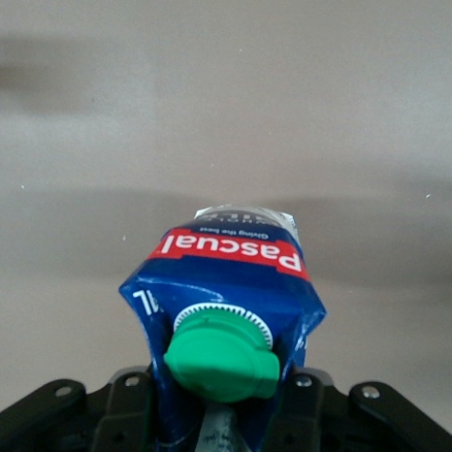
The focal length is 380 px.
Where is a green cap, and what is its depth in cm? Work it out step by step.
Position in the image: (218, 357)
Opposite edges: (174, 333), (276, 384)
Size in the image = √((276 - 174)² + (384 - 333)²) = 114 px
Physical size ≈ 3.6 cm
Distance from the camera = focal length · physical size / size in the image = 380 · 3.6 / 114 = 12.0 cm
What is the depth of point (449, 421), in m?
0.485
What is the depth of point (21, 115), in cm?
39.5
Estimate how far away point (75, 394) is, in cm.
10.9
